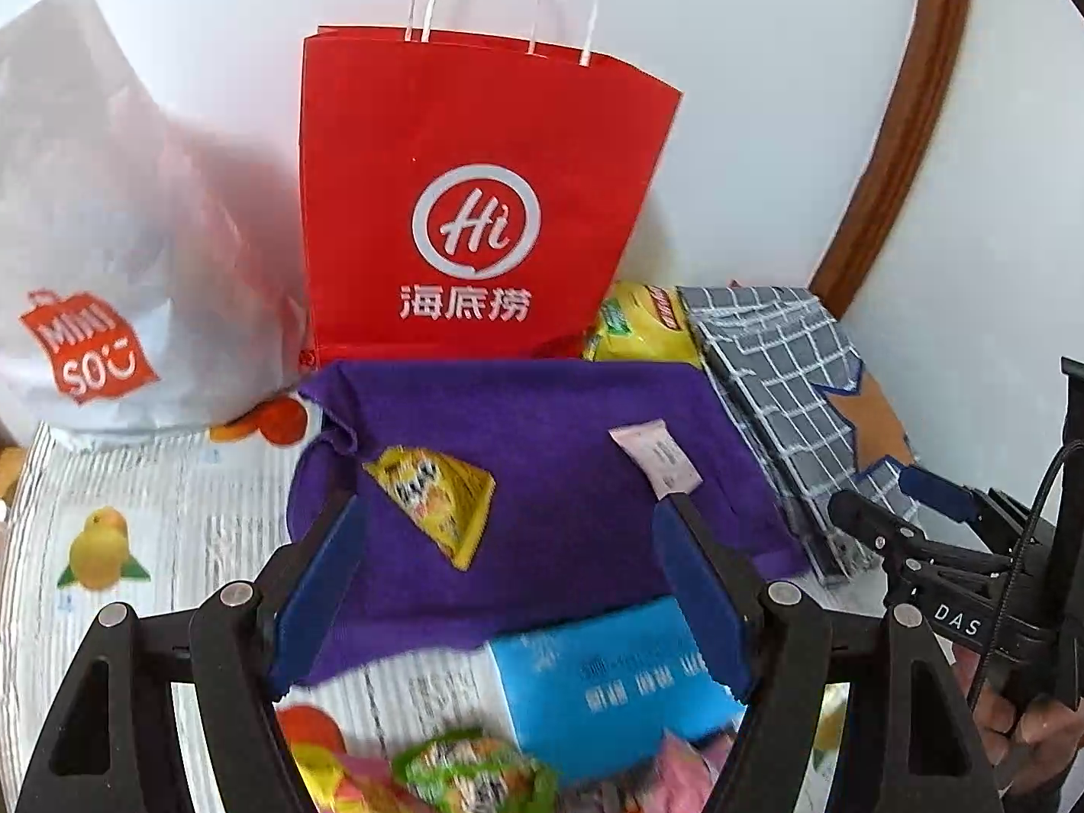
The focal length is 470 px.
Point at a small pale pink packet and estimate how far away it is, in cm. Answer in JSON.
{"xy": [647, 443], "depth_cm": 36.6}
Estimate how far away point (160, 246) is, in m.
0.195
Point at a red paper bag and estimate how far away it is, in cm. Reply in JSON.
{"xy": [478, 175], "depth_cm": 26.6}
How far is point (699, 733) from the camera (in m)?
0.176
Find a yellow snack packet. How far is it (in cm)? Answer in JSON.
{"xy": [440, 491], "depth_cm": 27.0}
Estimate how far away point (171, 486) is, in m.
0.267
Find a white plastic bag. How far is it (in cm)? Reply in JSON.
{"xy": [146, 309], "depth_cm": 20.8}
